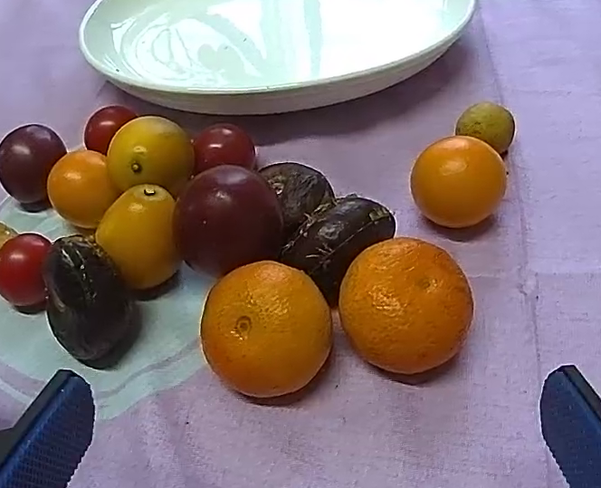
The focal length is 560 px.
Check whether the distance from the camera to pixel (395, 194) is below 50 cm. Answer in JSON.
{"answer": true}
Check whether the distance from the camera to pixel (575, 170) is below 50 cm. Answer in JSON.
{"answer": true}
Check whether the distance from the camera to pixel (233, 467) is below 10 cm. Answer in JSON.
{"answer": false}
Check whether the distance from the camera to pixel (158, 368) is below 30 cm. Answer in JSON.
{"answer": true}
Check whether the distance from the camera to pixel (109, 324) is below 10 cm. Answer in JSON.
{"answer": false}
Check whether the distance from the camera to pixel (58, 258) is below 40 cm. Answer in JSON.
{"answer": true}
